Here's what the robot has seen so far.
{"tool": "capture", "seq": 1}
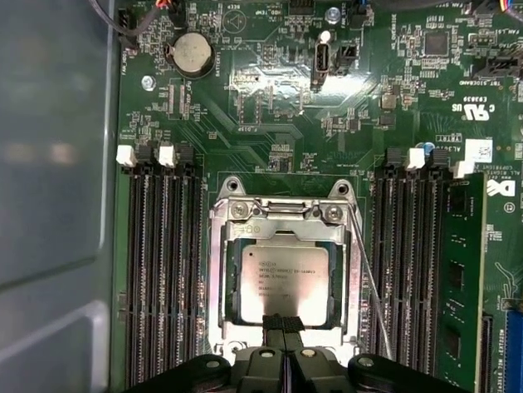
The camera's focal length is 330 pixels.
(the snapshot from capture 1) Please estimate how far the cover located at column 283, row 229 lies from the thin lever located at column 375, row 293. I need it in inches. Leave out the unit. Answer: 2.2
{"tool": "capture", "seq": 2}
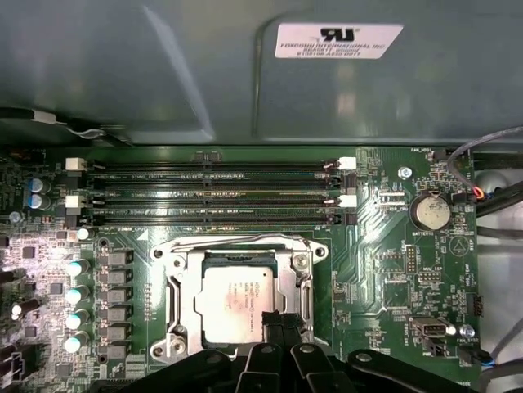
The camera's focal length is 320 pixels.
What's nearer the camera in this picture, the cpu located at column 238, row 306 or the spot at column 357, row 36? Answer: spot at column 357, row 36
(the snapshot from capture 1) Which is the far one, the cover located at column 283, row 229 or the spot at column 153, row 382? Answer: cover located at column 283, row 229
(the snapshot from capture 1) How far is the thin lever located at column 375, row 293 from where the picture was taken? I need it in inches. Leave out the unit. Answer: 6.4
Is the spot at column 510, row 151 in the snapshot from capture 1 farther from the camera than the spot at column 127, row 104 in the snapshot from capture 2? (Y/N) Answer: Y.
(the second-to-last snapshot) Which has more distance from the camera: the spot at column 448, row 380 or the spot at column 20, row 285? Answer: spot at column 448, row 380
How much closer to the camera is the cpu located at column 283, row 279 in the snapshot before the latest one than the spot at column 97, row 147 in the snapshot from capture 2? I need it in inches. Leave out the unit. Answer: 1.2
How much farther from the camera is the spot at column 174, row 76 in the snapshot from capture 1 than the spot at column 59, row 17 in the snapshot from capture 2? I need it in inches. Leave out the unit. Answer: 3.7
